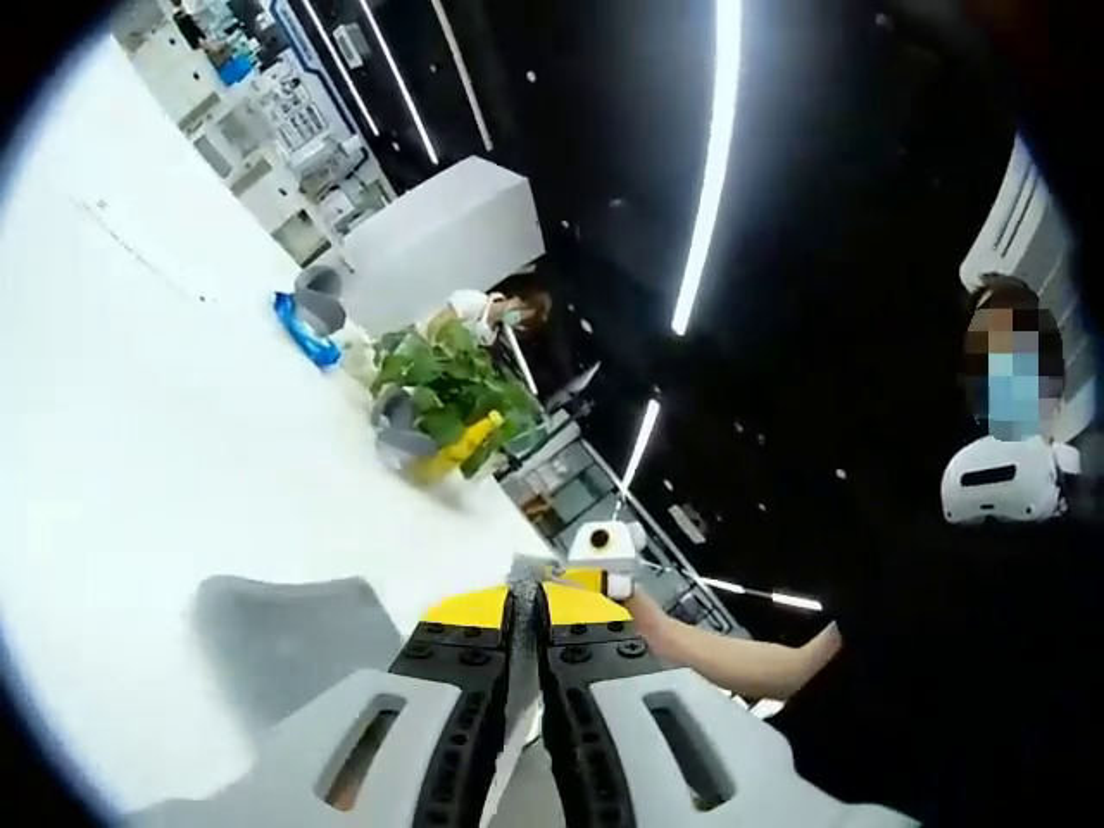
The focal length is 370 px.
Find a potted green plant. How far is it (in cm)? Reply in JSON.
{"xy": [445, 375], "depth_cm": 70.6}
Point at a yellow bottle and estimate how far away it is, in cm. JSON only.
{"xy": [432, 470], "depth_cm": 69.2}
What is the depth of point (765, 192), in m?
1.53
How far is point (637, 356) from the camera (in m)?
3.98
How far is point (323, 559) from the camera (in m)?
0.26
